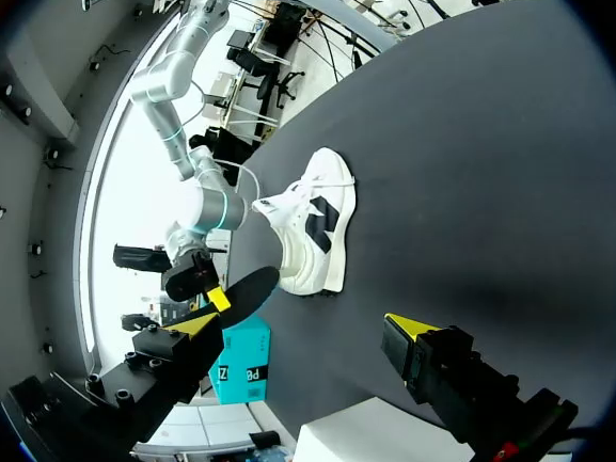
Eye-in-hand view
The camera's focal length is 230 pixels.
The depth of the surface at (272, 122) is 3.132 metres.
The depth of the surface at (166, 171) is 2.816 metres.
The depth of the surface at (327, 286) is 0.404 metres.
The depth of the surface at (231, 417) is 2.290 metres.
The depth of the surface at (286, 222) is 0.367 metres.
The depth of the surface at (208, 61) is 3.055 metres.
